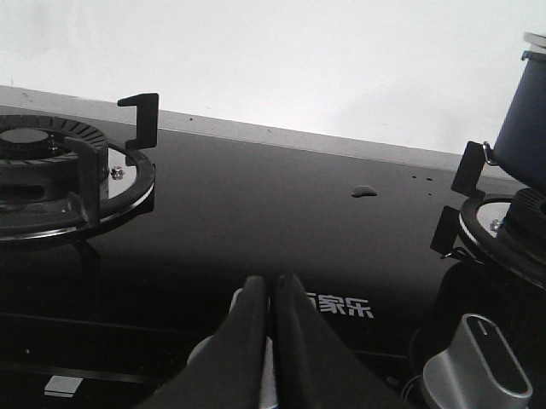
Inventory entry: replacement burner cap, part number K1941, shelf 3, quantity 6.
Operator: pixel (x=200, y=313) further than 4.2 inches from cam
Robot: Yes
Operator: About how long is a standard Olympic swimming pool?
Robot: An Olympic swimming pool is 50 metres long.
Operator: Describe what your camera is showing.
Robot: A dark gripper is reaching toward the front of a shiny two-burner gas stove, with part of a blue pot over the right burner and a pale wall behind.
Operator: Guess how far the silver knob @ (x=473, y=366) is from the lens. (Unit: inches) A rough figure will do. Number only.
Robot: 7
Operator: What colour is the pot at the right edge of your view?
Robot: Dark blue
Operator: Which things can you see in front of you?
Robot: I can see a black gas stove with two burners, pan supports, control knobs, part of a dark blue pot and a dark gripper.
Operator: distance between the silver knob @ (x=473, y=366) and pixel (x=107, y=348), in inches? A rough figure will do. Number only.
Robot: 6
Operator: Identify the one closer to the camera: pixel (x=511, y=233) or pixel (x=20, y=262).
Robot: pixel (x=20, y=262)
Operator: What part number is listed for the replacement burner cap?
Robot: The part number listed is K1941.
